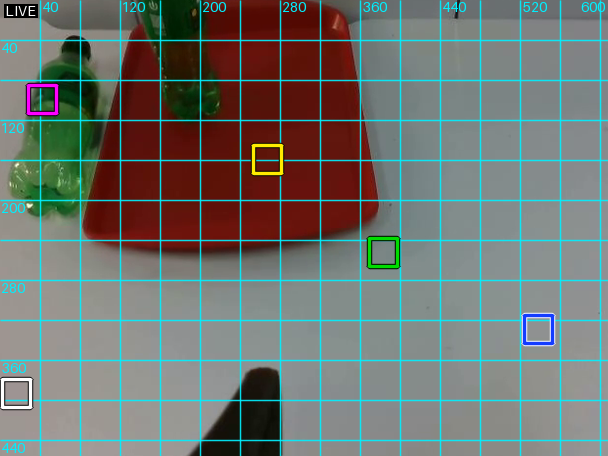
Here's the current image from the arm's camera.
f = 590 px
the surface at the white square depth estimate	16.7 in
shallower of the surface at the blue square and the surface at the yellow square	the surface at the blue square
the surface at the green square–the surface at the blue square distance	5.2 in
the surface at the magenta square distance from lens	22.1 in
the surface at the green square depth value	19.4 in
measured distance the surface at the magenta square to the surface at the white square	10.9 in
